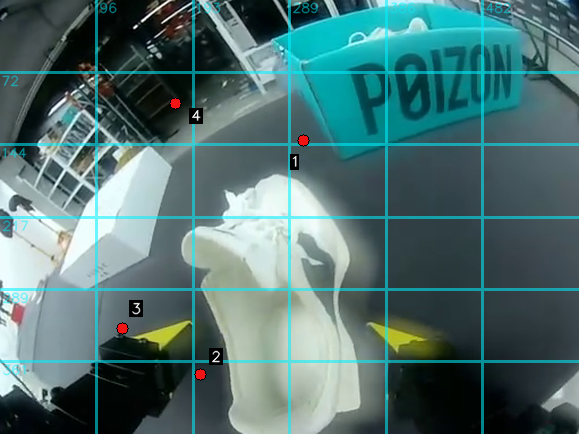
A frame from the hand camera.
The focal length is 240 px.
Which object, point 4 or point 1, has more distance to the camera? Point 4
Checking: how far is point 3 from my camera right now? ~347 millimeters
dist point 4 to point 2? ~5540 millimeters
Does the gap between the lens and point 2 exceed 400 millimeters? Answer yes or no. No
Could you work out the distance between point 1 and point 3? ~500 millimeters
